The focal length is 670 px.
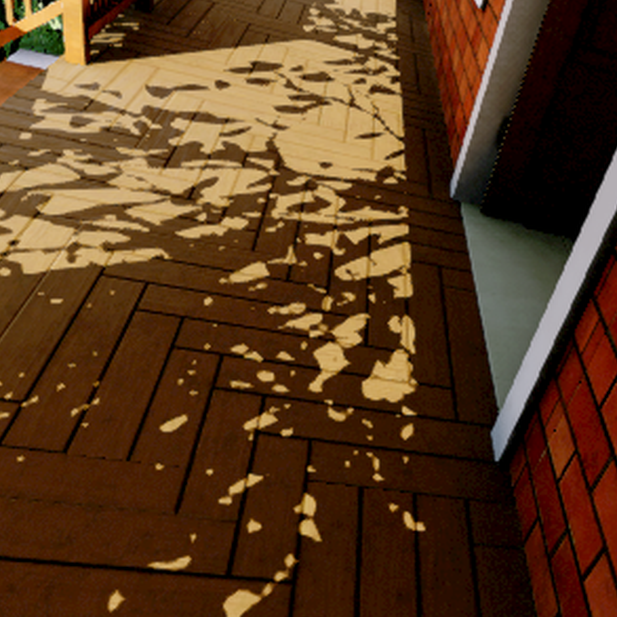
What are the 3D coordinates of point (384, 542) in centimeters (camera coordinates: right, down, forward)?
(19, 57, 164)

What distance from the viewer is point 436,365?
218 cm

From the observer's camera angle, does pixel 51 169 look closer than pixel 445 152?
Yes

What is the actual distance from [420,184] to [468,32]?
3.62ft

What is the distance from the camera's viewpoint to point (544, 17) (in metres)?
2.60

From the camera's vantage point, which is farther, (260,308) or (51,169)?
(51,169)

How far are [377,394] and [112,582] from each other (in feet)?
2.84

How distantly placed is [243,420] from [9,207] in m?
1.22

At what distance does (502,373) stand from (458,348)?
177 millimetres

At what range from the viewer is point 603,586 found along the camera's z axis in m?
1.22

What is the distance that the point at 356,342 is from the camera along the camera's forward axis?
87.6 inches

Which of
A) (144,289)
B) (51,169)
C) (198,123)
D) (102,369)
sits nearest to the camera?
(102,369)

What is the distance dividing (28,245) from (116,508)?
3.57 feet

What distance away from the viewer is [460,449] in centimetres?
190

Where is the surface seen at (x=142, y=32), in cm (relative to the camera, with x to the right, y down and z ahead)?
(-91, -159, 417)

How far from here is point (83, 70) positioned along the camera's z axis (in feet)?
11.8

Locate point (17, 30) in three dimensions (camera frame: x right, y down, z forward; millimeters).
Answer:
(-1333, -1326, 3584)

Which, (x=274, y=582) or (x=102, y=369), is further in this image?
(x=102, y=369)

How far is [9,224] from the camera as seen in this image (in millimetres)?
2468

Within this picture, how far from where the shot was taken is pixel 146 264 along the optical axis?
2.40 metres

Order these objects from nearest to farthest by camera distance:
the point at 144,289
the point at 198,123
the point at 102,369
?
the point at 102,369 < the point at 144,289 < the point at 198,123

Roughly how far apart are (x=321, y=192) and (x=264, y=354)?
3.64ft

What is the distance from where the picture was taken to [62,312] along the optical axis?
7.07 ft
